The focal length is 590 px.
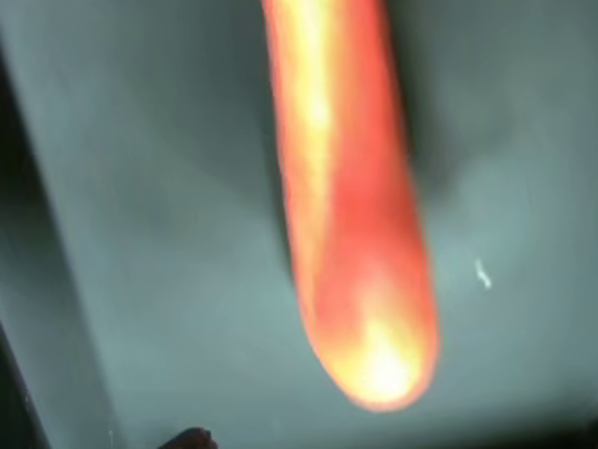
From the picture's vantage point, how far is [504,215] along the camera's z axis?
0.144 m

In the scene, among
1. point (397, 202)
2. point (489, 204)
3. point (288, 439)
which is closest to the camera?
point (397, 202)

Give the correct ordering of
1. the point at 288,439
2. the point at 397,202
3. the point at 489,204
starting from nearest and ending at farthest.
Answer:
the point at 397,202
the point at 489,204
the point at 288,439

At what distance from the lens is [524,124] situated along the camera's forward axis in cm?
13.4

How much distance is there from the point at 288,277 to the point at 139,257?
34 millimetres

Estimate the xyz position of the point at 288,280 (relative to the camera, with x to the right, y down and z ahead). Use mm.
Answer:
(-2, 14, 148)

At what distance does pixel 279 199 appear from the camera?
0.139 meters

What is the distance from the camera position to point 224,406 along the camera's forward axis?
0.163m

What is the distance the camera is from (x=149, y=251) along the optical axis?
0.469 feet

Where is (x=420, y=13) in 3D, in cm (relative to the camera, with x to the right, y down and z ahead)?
(2.6, -4.5, 12.4)

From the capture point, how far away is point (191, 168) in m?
0.135

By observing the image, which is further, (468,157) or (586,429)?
(586,429)

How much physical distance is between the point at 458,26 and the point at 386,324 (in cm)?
6.6

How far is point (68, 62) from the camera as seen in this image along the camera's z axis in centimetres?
12.5

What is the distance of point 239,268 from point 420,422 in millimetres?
76

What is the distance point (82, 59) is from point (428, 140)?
0.238 feet

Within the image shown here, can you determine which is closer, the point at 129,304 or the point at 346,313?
the point at 346,313

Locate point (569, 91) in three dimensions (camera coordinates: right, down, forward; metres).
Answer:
(0.064, -0.032, 0.132)

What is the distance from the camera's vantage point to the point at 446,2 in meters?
0.123

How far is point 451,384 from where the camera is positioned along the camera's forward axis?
0.168m

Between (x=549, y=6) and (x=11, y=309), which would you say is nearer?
(x=549, y=6)

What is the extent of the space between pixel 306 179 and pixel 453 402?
0.092 meters
